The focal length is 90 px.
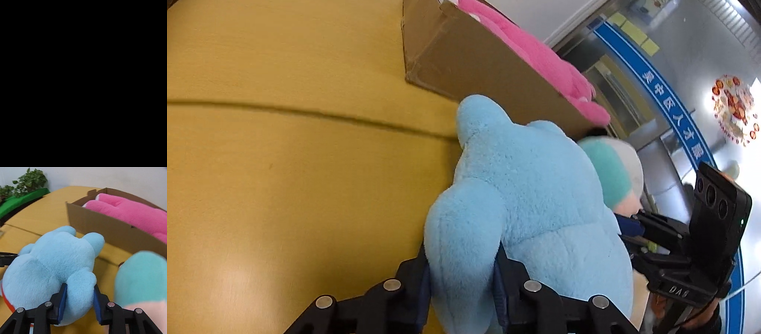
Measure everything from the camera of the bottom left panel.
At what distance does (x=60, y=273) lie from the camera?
0.107 m

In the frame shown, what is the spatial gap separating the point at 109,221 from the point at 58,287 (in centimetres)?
16.8

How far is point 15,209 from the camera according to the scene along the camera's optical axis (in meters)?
0.727

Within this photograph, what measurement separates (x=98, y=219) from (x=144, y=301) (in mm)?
185

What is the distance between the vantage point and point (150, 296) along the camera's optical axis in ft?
0.262

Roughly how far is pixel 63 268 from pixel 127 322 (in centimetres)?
8.9

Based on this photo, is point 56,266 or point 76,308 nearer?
point 76,308

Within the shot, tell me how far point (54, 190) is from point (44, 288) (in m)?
1.243

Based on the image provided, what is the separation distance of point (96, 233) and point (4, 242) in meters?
0.363

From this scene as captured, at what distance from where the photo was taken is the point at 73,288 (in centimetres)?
9.7

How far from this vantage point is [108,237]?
23.3 cm

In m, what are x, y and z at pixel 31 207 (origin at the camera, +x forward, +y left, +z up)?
(0.492, 0.324, 0.285)

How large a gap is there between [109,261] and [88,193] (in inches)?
9.98

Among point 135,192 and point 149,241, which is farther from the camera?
point 135,192

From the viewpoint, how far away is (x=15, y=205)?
0.700 m

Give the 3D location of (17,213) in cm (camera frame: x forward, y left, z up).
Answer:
(45.7, 40.8, 24.6)

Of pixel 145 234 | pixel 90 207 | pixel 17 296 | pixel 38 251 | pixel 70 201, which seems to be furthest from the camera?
pixel 70 201

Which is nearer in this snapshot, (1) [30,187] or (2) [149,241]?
(2) [149,241]

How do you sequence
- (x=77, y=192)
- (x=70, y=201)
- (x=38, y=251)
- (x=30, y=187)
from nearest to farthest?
(x=38, y=251)
(x=70, y=201)
(x=77, y=192)
(x=30, y=187)

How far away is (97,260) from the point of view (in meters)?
0.219

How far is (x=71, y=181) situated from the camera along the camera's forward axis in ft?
2.702

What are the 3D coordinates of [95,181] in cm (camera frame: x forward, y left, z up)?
(73.9, -12.1, 67.5)

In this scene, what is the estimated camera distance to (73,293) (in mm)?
92
